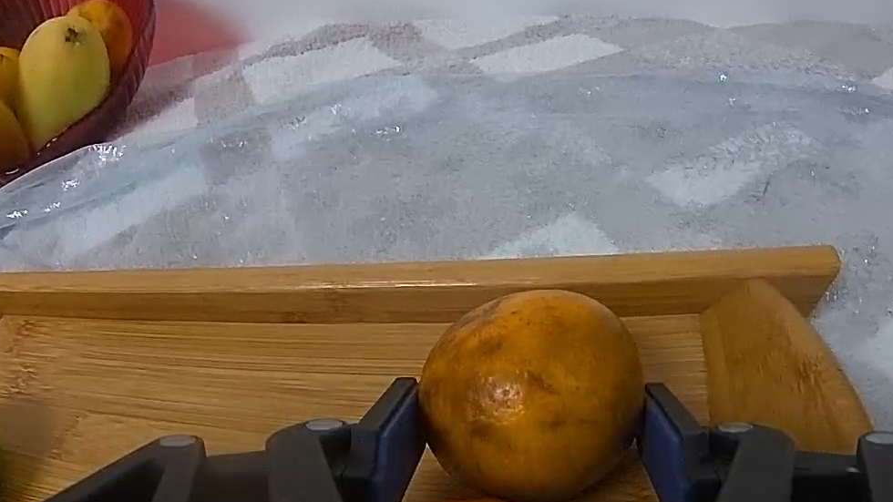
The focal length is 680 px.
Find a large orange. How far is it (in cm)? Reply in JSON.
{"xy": [531, 386], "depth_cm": 11.8}
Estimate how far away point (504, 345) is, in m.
0.12
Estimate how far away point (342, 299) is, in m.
0.21
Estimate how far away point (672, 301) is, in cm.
19.7
